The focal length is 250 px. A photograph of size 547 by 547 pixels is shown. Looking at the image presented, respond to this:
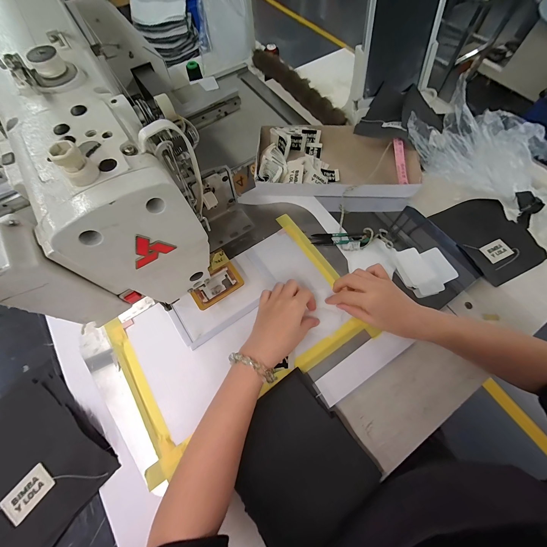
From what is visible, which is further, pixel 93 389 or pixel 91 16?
pixel 91 16

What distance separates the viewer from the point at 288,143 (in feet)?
1.657

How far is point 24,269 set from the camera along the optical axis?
168 millimetres

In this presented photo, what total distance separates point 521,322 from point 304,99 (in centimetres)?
63.1

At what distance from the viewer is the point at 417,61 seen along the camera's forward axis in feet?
1.647

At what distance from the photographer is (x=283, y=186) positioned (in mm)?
475

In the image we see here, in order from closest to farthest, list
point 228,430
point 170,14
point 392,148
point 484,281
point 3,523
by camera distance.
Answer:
point 228,430 → point 3,523 → point 484,281 → point 392,148 → point 170,14

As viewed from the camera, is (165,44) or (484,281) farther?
(165,44)

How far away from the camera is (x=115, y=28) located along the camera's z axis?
1.842 ft

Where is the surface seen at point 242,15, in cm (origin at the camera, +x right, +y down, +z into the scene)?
(-9.2, -75.8, 72.1)

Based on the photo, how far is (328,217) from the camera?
464 mm

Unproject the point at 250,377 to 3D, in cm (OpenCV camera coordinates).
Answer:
(-2.6, 11.9, 28.0)

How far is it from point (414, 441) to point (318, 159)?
51.4 centimetres

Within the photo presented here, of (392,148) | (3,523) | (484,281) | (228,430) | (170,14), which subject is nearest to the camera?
(228,430)

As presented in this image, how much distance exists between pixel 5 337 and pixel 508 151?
2.896ft

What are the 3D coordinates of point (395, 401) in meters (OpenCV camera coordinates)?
(0.181, 0.191, 0.364)

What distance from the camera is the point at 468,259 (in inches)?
16.89

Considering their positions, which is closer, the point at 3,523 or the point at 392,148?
the point at 3,523

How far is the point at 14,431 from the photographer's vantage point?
1.047 ft

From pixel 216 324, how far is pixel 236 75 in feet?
2.229

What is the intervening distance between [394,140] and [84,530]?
76.9cm

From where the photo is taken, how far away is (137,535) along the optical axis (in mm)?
289

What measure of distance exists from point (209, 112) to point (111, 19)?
0.364 m
